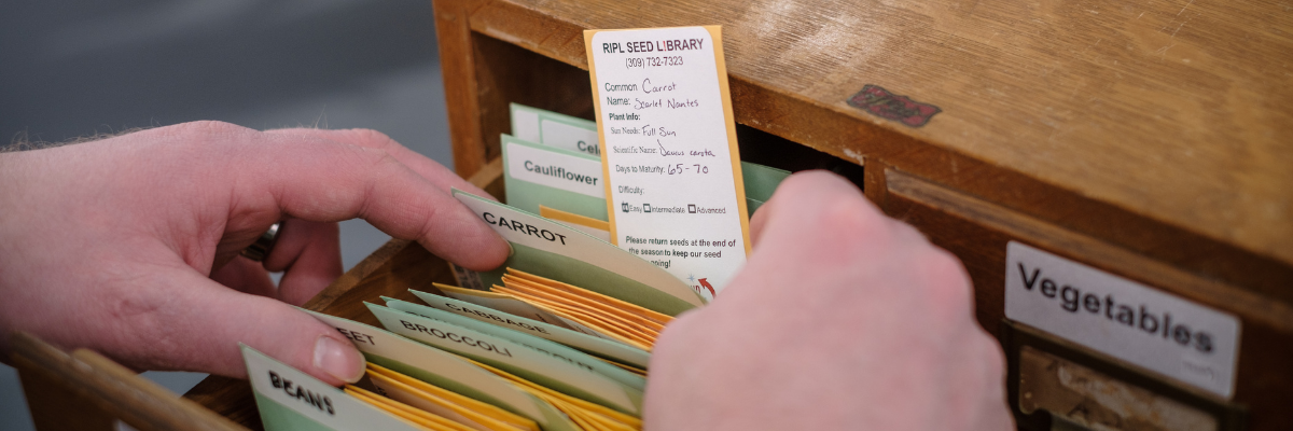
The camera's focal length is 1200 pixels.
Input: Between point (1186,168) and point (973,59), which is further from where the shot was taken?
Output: Point (973,59).
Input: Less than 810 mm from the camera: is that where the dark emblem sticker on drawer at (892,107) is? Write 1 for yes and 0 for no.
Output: 1
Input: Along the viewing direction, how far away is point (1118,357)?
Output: 427 mm.
